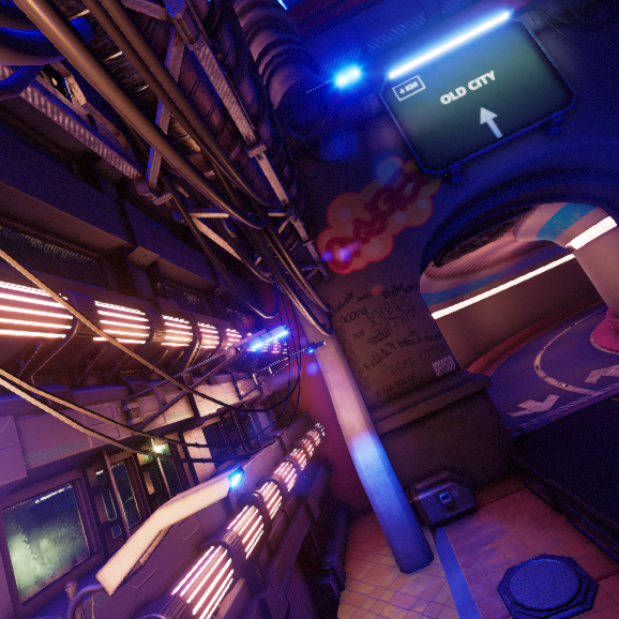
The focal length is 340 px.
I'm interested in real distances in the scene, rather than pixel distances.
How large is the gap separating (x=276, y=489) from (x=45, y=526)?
5462 mm

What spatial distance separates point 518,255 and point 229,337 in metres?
51.7

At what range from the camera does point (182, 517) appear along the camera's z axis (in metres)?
2.92

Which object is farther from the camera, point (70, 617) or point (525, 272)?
point (525, 272)

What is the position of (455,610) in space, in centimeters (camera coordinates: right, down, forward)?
(371, 760, 865)

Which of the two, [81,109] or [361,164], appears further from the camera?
[361,164]

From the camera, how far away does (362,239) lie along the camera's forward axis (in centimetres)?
1670

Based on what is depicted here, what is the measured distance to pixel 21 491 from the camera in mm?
4665

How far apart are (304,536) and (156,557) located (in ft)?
22.3

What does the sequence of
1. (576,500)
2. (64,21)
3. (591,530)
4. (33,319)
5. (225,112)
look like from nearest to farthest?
1. (64,21)
2. (33,319)
3. (225,112)
4. (576,500)
5. (591,530)

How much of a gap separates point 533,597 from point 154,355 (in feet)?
33.8

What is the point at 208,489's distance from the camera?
2.91 m

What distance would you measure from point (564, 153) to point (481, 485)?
16.0m

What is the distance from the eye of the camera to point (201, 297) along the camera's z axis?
13.5m

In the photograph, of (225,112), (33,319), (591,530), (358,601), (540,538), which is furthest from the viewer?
(358,601)

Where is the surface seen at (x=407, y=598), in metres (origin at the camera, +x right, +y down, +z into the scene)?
(2.83, 8.27, 9.88)

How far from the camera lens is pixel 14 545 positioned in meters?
4.48

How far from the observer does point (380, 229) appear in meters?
16.6

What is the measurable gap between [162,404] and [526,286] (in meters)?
58.8

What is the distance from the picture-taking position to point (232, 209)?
425 cm

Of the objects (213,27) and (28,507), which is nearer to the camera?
(28,507)

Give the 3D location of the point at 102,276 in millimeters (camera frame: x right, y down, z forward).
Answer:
(-5020, -806, 8512)

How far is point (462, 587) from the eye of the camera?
30.4 feet
